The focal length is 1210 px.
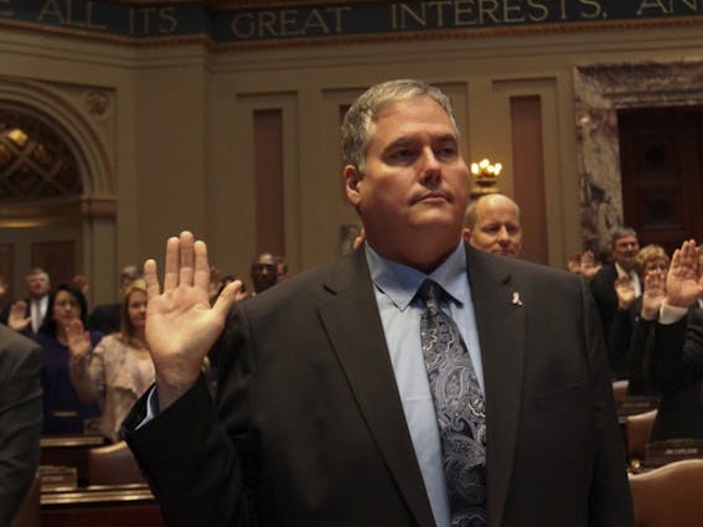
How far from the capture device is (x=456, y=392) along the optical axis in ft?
5.99

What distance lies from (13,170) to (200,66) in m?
2.04

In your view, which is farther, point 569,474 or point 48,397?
point 48,397

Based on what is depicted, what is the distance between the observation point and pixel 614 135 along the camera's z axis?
1134cm

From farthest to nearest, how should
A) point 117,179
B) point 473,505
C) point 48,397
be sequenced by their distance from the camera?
point 117,179, point 48,397, point 473,505

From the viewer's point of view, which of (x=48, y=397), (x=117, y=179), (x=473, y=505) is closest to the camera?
(x=473, y=505)

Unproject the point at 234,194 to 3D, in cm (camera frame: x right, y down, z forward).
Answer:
(-112, -68, 1174)

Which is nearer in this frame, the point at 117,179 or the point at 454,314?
the point at 454,314

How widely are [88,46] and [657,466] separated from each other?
8.60 metres

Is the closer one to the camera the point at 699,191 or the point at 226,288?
the point at 226,288

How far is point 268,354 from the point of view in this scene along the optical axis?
1.87 m

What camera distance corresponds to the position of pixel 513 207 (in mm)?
3747

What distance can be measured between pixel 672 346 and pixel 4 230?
31.7ft

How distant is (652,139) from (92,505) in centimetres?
896

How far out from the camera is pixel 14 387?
3599 millimetres

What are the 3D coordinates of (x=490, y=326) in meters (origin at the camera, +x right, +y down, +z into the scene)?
(0.22, 0.10, 1.88)

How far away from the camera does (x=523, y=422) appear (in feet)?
5.92

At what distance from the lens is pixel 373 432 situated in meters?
1.75

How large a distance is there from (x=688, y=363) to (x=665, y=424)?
1547 mm

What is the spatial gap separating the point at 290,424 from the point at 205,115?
393 inches

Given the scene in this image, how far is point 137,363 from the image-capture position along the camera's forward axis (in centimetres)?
626

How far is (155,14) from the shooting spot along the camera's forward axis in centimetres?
1152

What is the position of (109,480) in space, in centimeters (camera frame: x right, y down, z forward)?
(-97, 87, 502)
